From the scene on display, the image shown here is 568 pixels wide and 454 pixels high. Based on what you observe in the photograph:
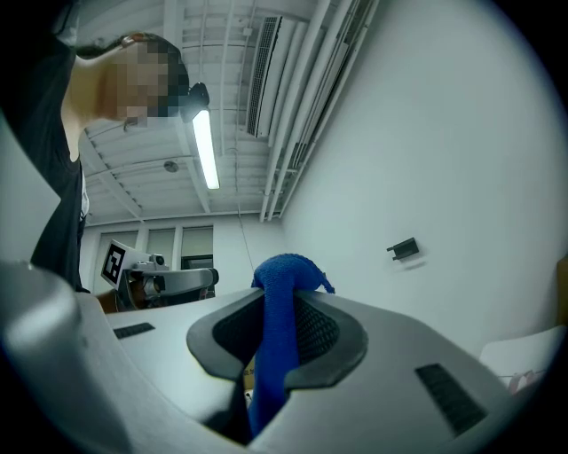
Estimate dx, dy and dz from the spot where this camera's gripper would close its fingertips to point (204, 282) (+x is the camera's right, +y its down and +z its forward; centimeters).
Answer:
(-9.6, 2.7, 5.0)

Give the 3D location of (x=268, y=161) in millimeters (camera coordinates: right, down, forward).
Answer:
(-213, -973, 2019)

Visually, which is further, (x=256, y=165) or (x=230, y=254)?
(x=230, y=254)

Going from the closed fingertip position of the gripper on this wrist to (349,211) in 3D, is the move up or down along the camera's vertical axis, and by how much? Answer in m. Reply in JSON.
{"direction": "up", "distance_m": 0.162}

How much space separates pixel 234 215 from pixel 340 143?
8.299 ft

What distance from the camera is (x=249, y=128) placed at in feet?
4.398

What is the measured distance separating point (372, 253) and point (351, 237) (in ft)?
0.830

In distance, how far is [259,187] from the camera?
2.574 m

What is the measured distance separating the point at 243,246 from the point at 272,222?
0.855 meters

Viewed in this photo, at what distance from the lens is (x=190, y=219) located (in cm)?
267.5

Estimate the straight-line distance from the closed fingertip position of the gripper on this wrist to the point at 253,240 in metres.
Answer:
2.817

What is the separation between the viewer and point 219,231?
8.848ft

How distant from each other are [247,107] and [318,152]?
0.983 m

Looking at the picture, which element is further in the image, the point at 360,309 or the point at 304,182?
the point at 304,182

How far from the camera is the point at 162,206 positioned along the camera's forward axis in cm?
228.3

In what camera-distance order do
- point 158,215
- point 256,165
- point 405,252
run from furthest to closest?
point 158,215 > point 256,165 > point 405,252

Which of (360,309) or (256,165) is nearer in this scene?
(360,309)

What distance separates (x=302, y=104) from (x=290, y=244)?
2.285 m

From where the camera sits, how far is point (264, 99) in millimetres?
1058

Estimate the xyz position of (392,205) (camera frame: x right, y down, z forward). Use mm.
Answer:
(756, -122, 762)

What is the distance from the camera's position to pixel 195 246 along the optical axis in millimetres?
2559

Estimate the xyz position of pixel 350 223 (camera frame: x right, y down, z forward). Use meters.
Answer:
(0.636, -0.001, 1.175)

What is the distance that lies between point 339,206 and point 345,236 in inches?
12.28

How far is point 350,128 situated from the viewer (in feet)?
3.310

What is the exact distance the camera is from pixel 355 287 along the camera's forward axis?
111.0 centimetres

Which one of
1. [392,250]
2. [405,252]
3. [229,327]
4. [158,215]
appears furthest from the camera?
[158,215]

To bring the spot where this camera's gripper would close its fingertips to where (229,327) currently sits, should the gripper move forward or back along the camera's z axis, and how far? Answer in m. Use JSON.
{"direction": "back", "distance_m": 0.044}
